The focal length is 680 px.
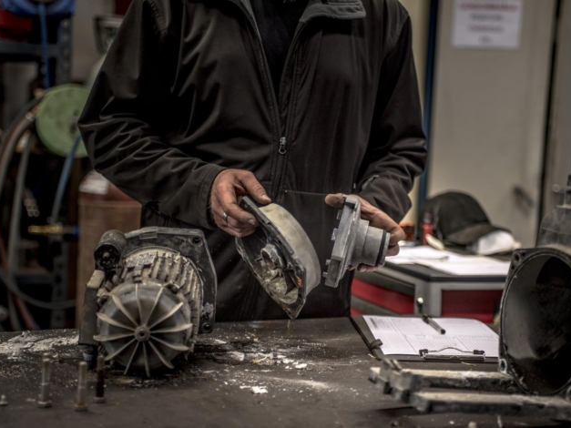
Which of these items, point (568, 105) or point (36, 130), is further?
point (568, 105)

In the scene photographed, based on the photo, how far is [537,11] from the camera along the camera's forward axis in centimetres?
324

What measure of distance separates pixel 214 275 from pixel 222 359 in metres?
0.16

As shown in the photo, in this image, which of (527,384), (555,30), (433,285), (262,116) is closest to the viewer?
(527,384)

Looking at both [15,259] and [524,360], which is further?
[15,259]

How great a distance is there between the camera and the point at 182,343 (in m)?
1.07

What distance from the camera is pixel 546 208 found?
3.40 meters

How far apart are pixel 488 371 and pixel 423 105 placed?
2.20 meters

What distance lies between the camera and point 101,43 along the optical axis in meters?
2.78

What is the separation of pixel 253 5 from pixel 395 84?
395mm

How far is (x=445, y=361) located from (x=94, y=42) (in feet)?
8.09

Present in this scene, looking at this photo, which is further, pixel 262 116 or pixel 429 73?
pixel 429 73

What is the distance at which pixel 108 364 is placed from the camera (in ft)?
3.68

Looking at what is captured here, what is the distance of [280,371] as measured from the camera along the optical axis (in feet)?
3.71

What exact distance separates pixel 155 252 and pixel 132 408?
32 centimetres

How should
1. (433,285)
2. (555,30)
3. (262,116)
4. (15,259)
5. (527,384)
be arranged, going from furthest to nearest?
(555,30), (15,259), (433,285), (262,116), (527,384)

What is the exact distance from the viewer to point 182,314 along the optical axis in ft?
3.51

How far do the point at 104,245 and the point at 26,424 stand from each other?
0.33 metres

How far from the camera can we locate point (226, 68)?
4.64 ft

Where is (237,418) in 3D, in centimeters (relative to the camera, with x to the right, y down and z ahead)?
(-7, 28, 92)

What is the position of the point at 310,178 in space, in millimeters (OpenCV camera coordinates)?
(57, -80, 1500)

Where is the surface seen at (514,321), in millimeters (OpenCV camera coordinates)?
(367, 172, 1078)

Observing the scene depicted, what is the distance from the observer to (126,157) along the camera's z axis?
1.41 meters
